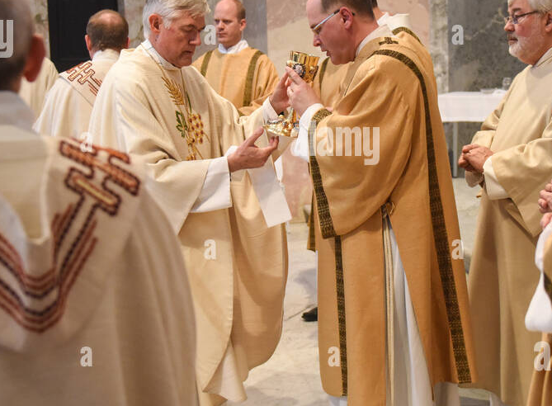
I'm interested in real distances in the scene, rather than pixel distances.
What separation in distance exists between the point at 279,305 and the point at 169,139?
0.88m

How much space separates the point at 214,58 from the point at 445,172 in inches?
137

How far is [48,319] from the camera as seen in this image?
1282 mm

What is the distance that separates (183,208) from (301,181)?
5306 mm

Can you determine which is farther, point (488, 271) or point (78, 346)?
point (488, 271)

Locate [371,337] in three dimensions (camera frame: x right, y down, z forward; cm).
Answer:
(37, 52, 306)

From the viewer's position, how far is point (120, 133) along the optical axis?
331cm

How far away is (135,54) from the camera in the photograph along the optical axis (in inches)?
135

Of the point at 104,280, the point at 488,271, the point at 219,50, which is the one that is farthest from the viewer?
the point at 219,50

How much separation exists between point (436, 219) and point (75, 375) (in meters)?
2.02

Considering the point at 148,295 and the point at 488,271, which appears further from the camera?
the point at 488,271

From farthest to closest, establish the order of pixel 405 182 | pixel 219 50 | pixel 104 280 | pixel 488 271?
pixel 219 50 → pixel 488 271 → pixel 405 182 → pixel 104 280

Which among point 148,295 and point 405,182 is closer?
point 148,295

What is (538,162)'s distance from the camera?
331cm

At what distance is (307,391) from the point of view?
178 inches

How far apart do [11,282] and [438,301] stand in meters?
2.19

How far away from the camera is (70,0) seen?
8.74 m

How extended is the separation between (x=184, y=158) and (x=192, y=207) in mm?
266

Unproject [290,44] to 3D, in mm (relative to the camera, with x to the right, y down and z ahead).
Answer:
(150, -1665, 8384)

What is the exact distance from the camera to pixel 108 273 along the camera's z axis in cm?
135

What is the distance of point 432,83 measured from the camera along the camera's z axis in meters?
3.19

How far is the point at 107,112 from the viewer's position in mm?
3360

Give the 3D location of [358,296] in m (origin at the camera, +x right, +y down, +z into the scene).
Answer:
(0.32, 0.36, 3.07)
